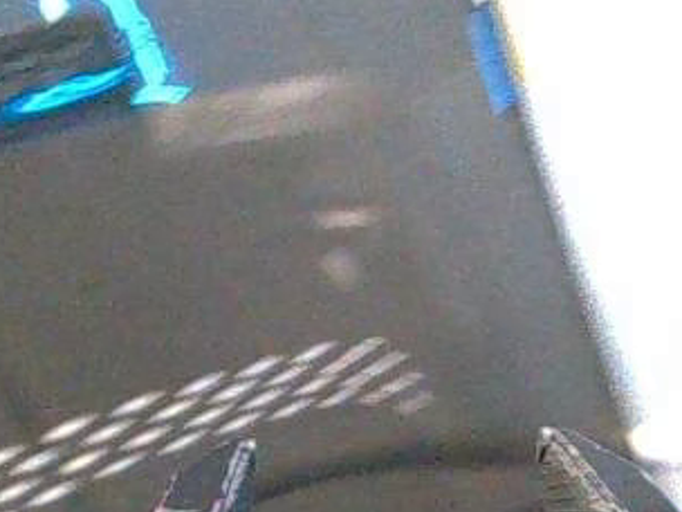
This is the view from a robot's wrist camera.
From the spot at pixel (102, 57) to the dark raised lid located at (7, 400) it is 0.111 m.
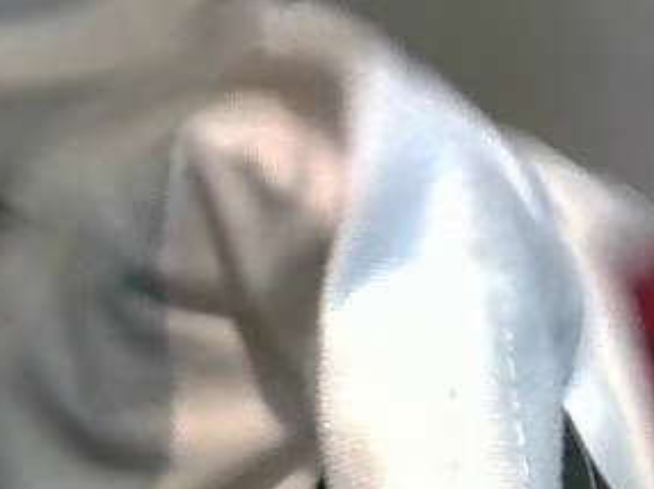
From the white garment located at (444, 428) to the spot at pixel (554, 458) it is 0.010 m.
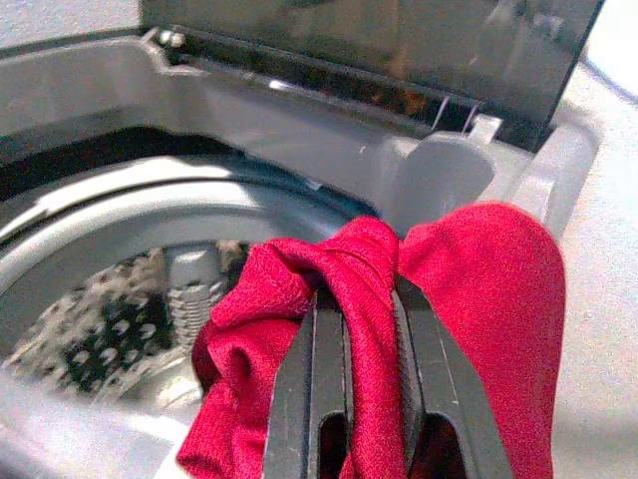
From the red garment located at (470, 290) to the spot at pixel (226, 71) it is 0.326 m.
